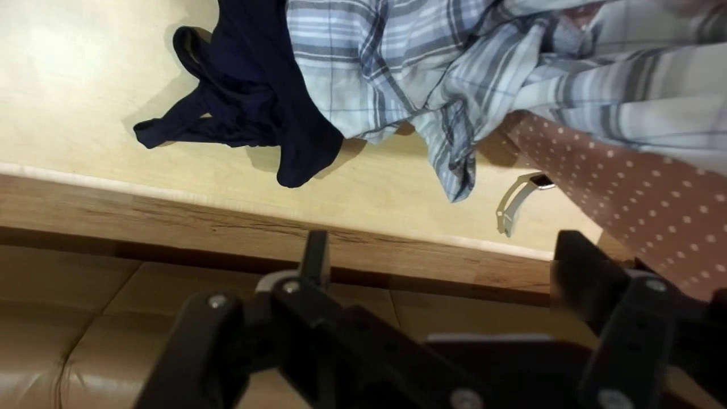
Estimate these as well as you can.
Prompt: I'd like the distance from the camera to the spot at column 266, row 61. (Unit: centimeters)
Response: Somewhere near 41.3 cm.

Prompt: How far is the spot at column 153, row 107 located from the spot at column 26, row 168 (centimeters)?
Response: Around 17.9 cm, point to point.

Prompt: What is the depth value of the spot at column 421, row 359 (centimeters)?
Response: Somewhere near 7.9 cm.

